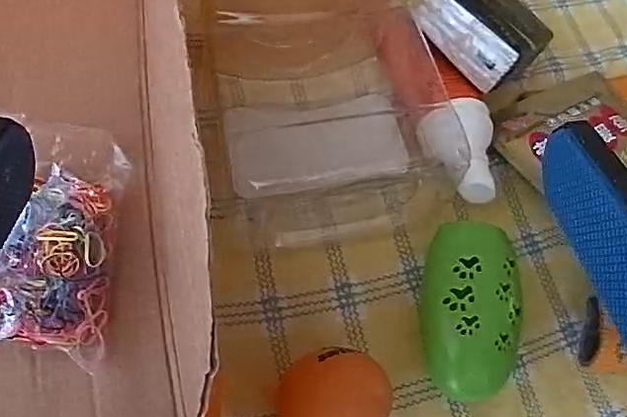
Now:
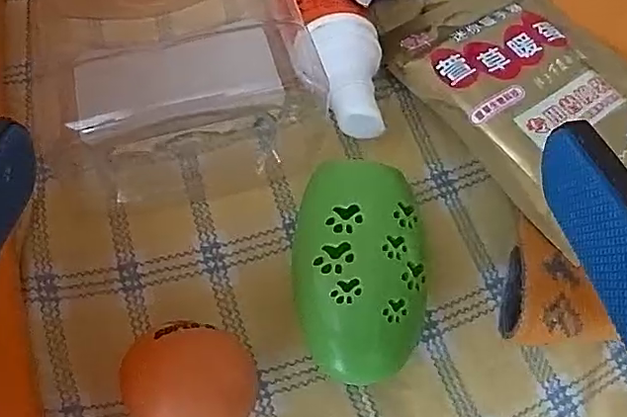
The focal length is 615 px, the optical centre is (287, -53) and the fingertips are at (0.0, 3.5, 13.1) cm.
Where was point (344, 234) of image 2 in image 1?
[467, 280]
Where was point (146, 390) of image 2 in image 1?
[305, 403]
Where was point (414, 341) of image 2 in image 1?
[510, 369]
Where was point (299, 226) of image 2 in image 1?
[425, 272]
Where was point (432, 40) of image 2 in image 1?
[530, 123]
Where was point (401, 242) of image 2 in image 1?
[508, 288]
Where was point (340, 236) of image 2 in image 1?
[464, 281]
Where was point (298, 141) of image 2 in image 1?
[423, 203]
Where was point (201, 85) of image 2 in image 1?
[349, 152]
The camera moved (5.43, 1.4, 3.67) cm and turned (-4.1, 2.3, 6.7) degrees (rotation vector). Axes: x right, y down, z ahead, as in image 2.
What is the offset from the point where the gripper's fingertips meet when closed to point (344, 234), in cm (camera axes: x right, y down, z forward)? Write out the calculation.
In image 1: (467, 280)
Lens distortion: too large to triangulate
Estimated depth ≈ 17.1 cm
Right of the camera ≈ 1.7 cm
Down from the camera ≈ 8.7 cm
From the fingertips = (right, down, depth) − fingertips = (1.7, 8.7, 17.1) − (0.0, 3.5, 13.1) = (1.7, 5.2, 4.0) cm
Would closing now pinch that exact spot? no
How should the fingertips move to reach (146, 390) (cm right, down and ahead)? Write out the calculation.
In image 1: (305, 403)
Lens distortion: too large to triangulate
Estimated depth ≈ 12.9 cm
Right of the camera ≈ -3.7 cm
Down from the camera ≈ 11.8 cm
From the fingertips = (right, down, depth) − fingertips = (-3.7, 11.8, 12.9) − (0.0, 3.5, 13.1) = (-3.7, 8.3, -0.2) cm
Would closing now pinch that exact spot? no
